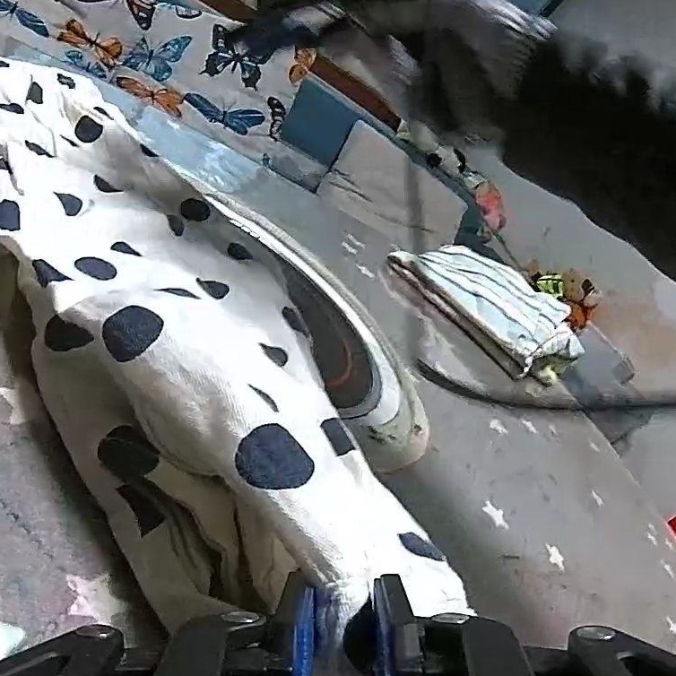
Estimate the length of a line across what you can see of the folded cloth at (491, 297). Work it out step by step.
Physical size ~ 23.2 cm
Edge pixels: (437, 248), (568, 366)
Size in the image = sqrt((568 - 437)**2 + (366 - 248)**2) = 176 px
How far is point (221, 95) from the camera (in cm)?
181.8
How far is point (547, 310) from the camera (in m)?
0.796
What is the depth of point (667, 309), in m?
2.042
